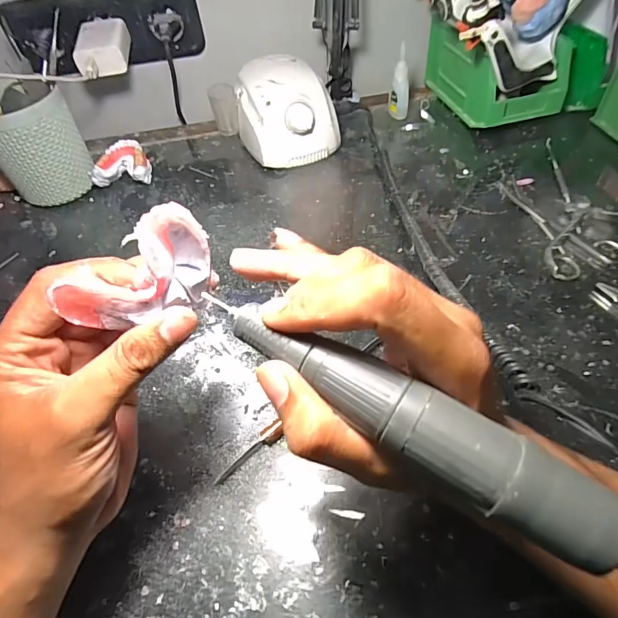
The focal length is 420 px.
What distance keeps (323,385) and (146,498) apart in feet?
0.657

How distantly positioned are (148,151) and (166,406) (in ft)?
1.238

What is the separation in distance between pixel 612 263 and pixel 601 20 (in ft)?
1.190

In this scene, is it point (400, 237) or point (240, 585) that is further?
point (400, 237)

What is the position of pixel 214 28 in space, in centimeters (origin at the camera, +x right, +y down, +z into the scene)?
(-11.9, -35.3, 53.4)

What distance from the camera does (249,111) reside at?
0.487 meters

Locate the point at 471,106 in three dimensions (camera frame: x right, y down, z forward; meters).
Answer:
(0.202, -0.252, 0.527)

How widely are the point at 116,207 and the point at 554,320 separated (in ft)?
1.540

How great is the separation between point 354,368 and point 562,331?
0.269 meters

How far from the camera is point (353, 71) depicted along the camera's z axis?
603 mm

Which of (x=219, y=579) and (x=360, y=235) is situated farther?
(x=360, y=235)

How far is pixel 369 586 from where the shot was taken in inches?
9.60

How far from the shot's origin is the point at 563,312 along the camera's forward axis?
0.354m

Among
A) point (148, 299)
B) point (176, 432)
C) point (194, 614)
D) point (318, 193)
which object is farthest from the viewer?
point (318, 193)

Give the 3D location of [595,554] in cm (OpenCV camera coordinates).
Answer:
(8.2, 7.0, 12.1)

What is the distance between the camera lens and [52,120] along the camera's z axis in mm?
433

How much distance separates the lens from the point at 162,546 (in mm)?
263

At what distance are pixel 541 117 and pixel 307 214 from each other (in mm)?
326

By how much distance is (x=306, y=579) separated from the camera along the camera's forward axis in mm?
247

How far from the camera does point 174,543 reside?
26.4 centimetres

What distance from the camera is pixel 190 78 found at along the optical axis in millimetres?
565

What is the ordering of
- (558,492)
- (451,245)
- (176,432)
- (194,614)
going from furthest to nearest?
(451,245) → (176,432) → (194,614) → (558,492)

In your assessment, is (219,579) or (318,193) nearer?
(219,579)
